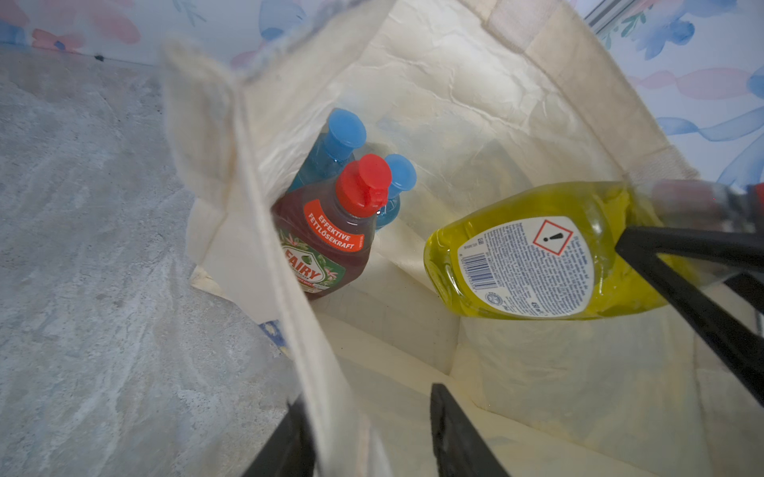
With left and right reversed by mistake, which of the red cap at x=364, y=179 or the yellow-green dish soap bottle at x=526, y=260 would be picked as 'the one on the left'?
the yellow-green dish soap bottle

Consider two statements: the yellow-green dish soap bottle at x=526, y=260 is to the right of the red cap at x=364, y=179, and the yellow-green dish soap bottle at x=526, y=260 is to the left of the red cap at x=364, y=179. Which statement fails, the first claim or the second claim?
the second claim

